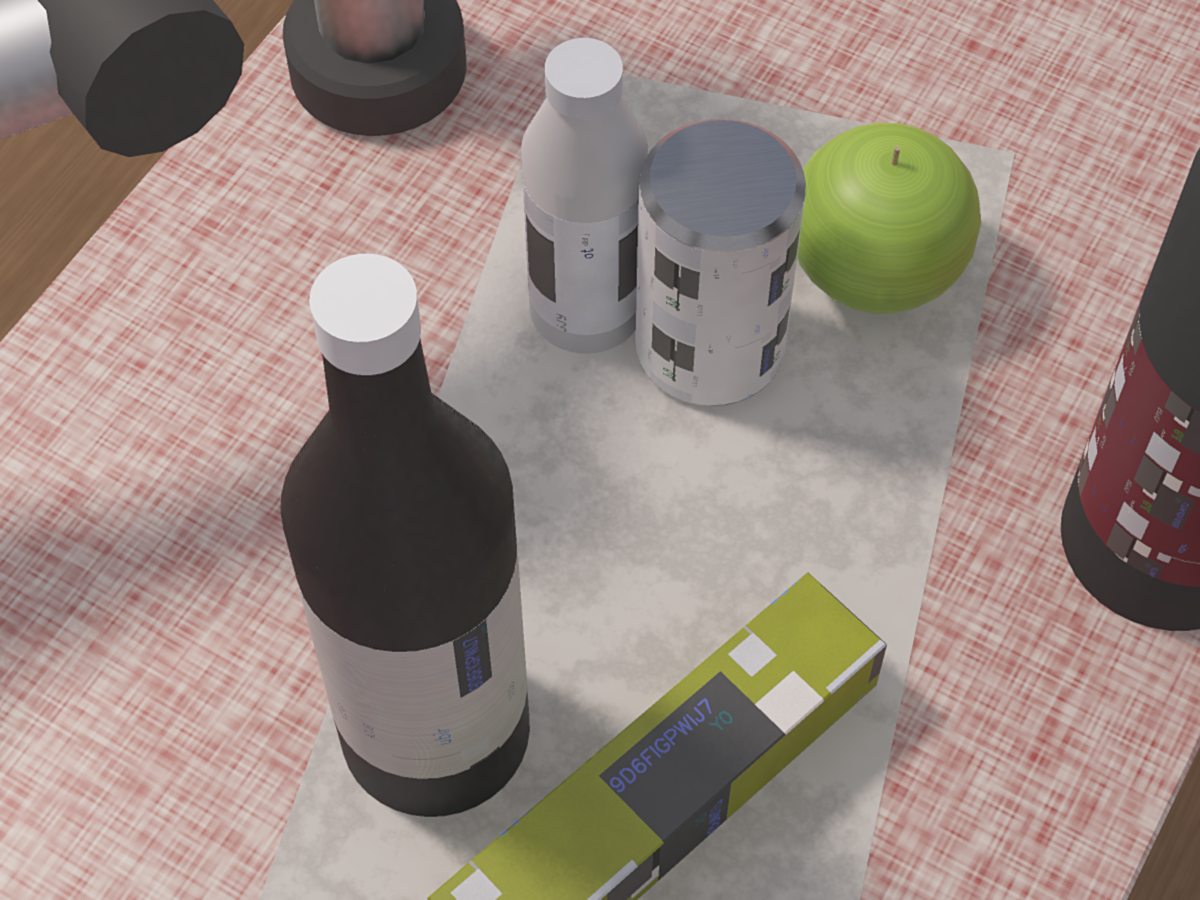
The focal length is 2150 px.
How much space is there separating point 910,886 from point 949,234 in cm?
27.3

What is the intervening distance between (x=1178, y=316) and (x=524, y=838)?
0.301 metres

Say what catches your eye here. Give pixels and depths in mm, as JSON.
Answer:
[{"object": "can", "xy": [716, 259], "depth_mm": 840}]

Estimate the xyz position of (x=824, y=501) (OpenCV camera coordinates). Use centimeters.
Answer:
(9.5, 2.2, 91.4)

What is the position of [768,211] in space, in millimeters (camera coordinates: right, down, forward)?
(66, -93, 840)

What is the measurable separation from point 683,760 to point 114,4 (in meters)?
0.343

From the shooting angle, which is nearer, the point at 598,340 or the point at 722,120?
the point at 722,120

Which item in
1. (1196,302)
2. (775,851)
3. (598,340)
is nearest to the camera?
(1196,302)

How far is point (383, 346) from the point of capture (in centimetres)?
59.9

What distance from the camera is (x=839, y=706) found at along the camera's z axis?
0.848 metres

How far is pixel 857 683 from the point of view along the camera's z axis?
844 mm

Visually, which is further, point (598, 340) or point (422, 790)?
point (598, 340)

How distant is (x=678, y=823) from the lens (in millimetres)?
798

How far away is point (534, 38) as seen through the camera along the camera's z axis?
3.434ft

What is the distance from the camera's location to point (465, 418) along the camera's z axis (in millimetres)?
695

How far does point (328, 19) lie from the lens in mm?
978

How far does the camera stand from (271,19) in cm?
218.1

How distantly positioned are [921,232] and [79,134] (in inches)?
54.35
